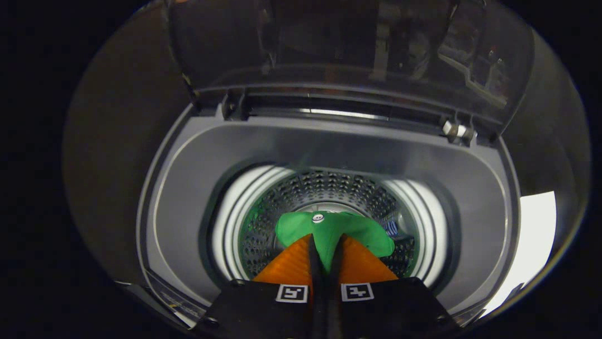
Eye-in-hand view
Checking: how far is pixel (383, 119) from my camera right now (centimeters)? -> Approximately 14.8 centimeters.
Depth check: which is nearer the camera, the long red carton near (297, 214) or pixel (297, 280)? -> I can't see the long red carton here.
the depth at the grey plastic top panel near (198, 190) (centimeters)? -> Maybe 18.0 centimeters.
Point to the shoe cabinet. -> I can't spot any shoe cabinet.
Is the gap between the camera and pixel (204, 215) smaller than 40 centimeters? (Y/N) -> Y
